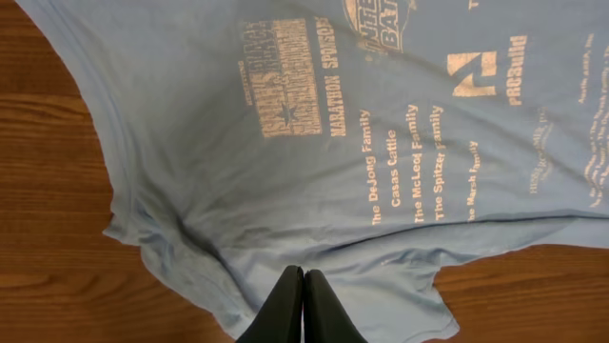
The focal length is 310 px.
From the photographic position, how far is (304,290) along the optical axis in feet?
0.277

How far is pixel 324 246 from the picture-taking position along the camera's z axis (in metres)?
0.289

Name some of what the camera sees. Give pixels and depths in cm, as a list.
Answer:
- T-shirt (237, 199): 27.0 cm

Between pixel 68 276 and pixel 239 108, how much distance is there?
0.223 m

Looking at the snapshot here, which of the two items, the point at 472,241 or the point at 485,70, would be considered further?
the point at 472,241

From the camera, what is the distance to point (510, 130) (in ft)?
0.878

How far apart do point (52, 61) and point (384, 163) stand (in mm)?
269

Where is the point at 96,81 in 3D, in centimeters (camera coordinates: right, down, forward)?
(-15.8, -6.8, 23.0)

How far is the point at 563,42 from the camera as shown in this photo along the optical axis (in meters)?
0.248

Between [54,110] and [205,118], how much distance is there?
11.3 cm

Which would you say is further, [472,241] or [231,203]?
[472,241]

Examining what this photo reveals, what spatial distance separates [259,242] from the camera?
0.283m

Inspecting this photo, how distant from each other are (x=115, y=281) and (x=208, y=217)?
0.112 m

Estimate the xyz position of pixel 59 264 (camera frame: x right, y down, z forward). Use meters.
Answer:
(-0.223, 0.083, 0.276)

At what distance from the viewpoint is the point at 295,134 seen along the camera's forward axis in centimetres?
25.6

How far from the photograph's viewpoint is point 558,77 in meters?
0.256

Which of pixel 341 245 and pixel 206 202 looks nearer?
pixel 206 202

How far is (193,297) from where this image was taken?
293mm
